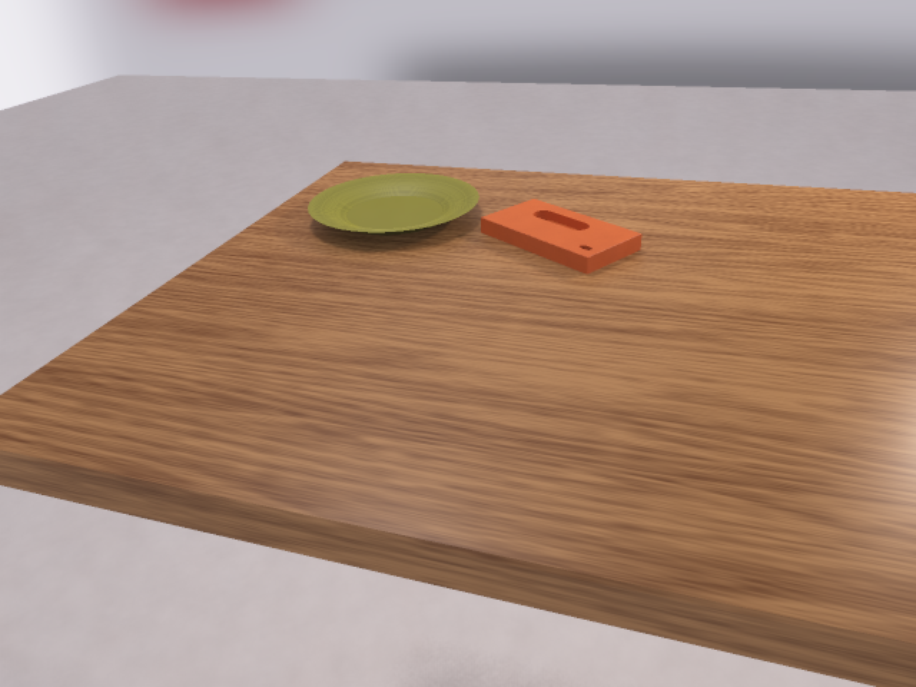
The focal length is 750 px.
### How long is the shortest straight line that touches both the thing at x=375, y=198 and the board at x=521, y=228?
approximately 1.6 centimeters

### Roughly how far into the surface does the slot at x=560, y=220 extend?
approximately 0.9 centimeters

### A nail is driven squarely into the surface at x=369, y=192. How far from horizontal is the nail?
approximately 69°

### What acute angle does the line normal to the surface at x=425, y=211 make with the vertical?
approximately 0°

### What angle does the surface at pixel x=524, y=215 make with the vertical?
approximately 90°

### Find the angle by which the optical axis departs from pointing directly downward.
approximately 60°

